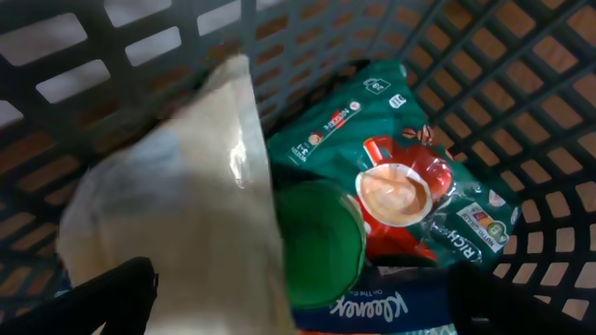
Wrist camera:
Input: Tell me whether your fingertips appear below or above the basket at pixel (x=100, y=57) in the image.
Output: The fingertips appear below the basket at pixel (x=100, y=57) in the image.
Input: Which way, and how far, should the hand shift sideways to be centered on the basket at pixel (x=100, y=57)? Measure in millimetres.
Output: Something like 79 millimetres to the left.
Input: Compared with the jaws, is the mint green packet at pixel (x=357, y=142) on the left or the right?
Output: Right, I think.
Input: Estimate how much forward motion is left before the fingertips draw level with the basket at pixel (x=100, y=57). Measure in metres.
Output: About 0.056 metres.
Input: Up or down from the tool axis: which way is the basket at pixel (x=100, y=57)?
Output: You'd move up.
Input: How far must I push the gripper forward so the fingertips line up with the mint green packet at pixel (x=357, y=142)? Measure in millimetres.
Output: 132 millimetres more.
